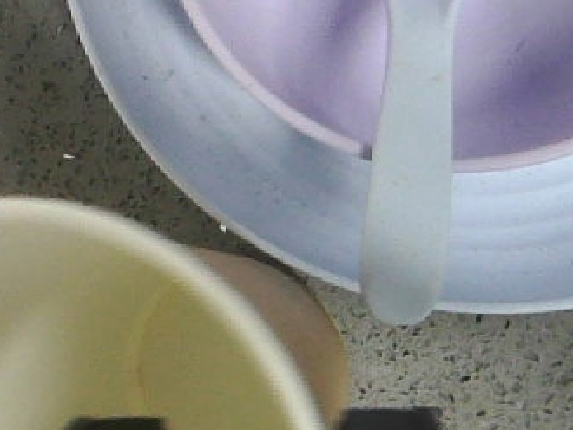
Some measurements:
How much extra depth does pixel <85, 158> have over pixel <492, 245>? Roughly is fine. Pixel <85, 158> is 4 centimeters farther back.
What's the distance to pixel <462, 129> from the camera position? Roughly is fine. Pixel <462, 129> sits about 21 centimeters away.
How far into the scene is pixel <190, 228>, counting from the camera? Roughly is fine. 25 centimeters or so.
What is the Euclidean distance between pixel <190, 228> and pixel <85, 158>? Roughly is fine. approx 4 centimeters
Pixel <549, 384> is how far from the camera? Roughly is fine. Pixel <549, 384> sits about 24 centimeters away.
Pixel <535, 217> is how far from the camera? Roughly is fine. I'd say 22 centimeters.
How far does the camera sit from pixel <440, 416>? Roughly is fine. That's 24 centimeters.
